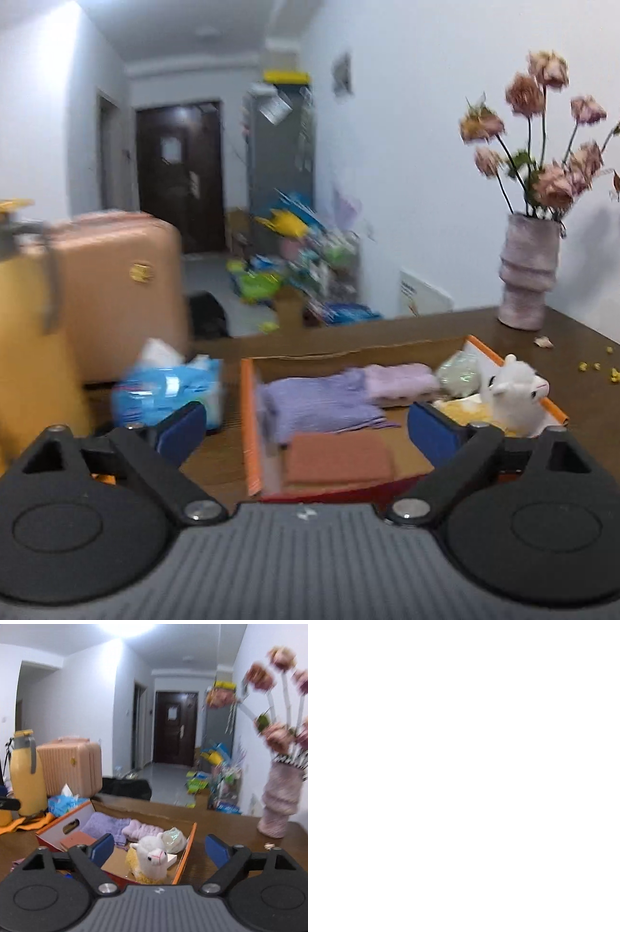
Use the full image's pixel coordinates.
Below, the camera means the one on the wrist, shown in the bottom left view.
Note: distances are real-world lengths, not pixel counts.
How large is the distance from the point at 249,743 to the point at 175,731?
3.117 meters

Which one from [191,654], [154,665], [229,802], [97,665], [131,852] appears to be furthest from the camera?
[154,665]

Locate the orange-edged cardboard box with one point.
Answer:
(187, 851)

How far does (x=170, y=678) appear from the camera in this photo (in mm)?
4246

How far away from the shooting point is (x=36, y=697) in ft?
10.032

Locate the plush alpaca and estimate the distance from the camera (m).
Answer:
[151,861], 0.250 m

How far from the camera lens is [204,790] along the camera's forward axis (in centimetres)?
232.9

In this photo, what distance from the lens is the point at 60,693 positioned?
2877 mm

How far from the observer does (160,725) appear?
469.5cm

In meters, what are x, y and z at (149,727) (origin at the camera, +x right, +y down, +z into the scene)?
(-0.132, -1.307, 4.496)

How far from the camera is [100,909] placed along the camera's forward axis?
4.0 centimetres

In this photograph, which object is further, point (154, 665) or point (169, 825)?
point (154, 665)

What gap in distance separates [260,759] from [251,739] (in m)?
0.402

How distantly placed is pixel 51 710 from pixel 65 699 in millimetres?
453

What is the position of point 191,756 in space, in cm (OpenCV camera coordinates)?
(100.0, -58.1, 467.5)

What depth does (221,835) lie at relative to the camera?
477 mm

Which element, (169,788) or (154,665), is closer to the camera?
(169,788)

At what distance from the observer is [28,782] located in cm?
50.6

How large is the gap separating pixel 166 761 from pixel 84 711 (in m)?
2.719
